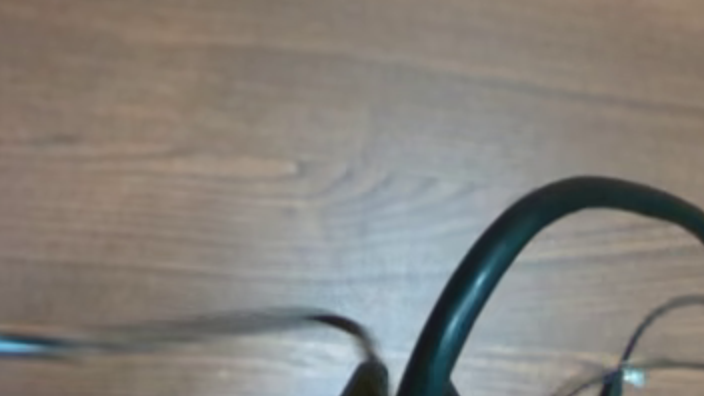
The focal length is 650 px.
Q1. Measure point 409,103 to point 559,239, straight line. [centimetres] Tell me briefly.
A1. Best guess: 15cm.

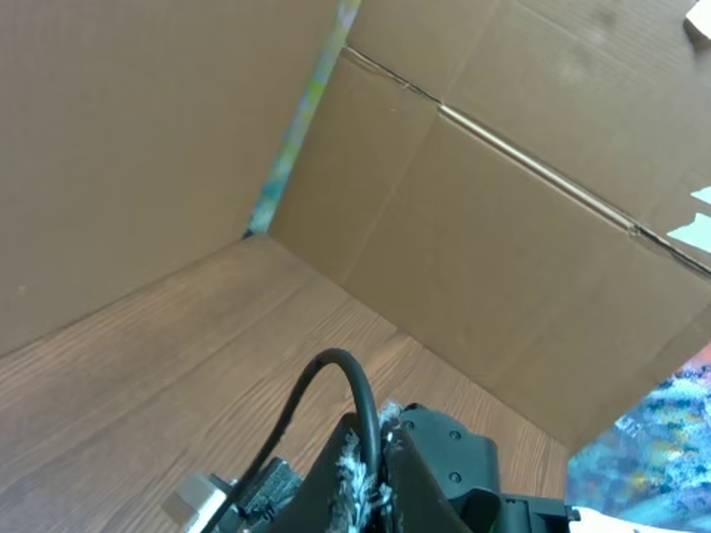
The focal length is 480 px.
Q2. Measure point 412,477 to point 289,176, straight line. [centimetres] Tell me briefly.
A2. Best guess: 100cm.

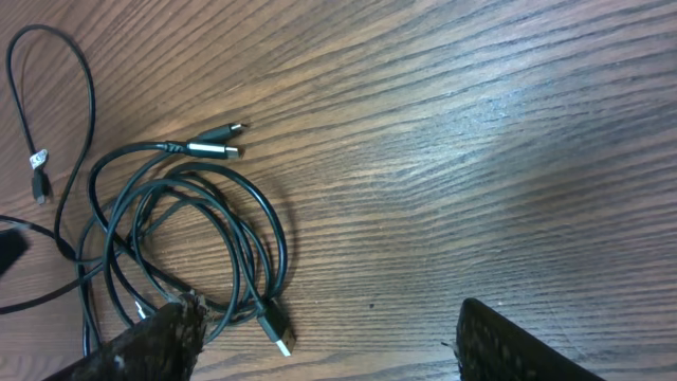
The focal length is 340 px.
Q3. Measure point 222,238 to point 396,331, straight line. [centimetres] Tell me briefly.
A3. Best guess: 12cm.

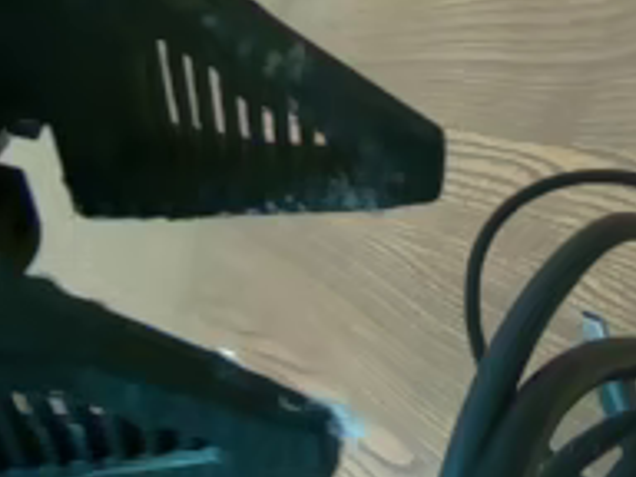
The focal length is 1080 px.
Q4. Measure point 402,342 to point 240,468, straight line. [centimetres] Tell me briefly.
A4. Best guess: 44cm.

